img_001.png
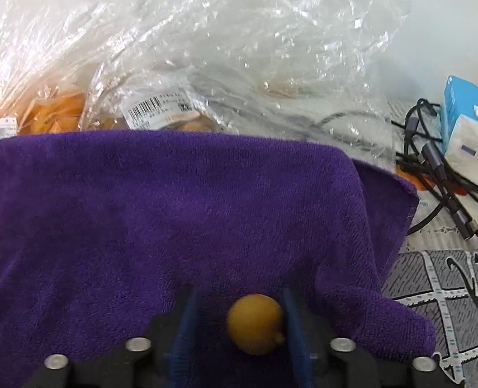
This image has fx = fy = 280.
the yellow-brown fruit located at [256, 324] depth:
9 cm
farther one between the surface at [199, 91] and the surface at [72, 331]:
the surface at [199, 91]
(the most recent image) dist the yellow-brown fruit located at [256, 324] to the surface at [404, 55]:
33 cm
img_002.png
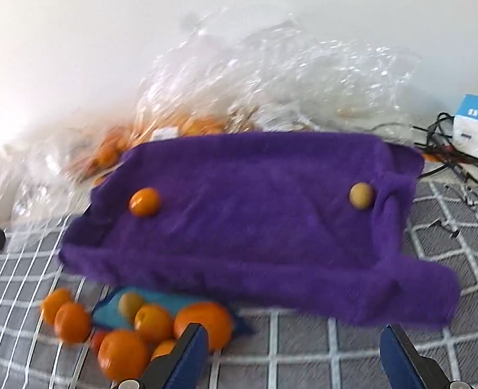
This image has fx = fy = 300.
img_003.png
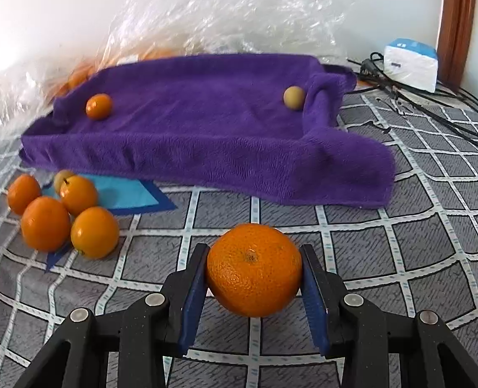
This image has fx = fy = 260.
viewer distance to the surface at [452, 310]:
9 cm
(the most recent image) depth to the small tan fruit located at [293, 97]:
24 cm
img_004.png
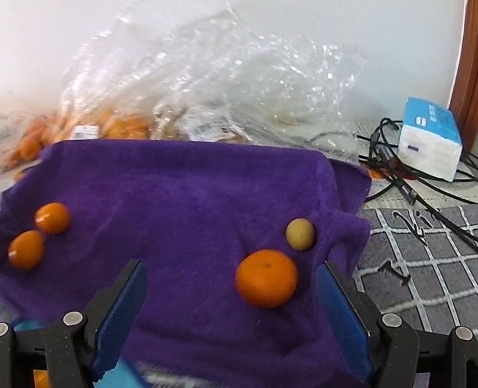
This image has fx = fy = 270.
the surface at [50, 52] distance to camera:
34 cm
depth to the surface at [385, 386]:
5 cm
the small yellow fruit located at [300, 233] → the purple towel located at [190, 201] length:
11 cm
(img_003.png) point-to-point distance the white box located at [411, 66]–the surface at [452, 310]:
35 cm
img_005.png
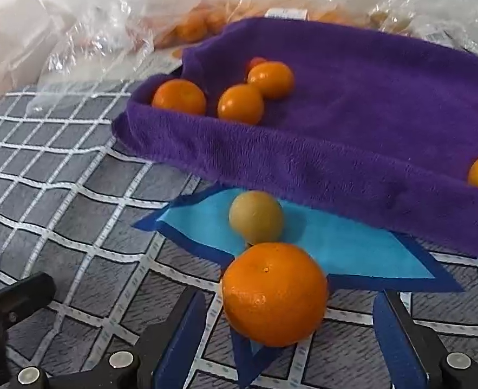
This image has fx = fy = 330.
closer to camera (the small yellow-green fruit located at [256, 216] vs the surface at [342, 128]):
the small yellow-green fruit located at [256, 216]
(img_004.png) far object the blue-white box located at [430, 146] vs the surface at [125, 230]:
the blue-white box located at [430, 146]
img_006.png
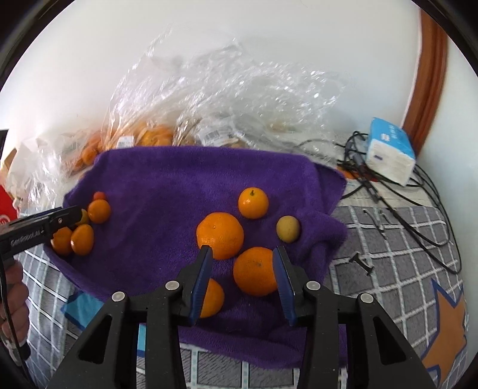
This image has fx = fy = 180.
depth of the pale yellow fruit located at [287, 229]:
17 cm
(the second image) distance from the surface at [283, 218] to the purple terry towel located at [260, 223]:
2 cm
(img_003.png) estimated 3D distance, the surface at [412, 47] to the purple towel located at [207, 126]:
34 cm
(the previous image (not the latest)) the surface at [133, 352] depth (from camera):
8 cm
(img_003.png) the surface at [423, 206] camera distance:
14 cm
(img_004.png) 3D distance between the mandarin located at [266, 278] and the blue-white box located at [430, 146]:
27 cm
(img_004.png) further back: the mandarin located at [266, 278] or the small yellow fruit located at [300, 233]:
the small yellow fruit
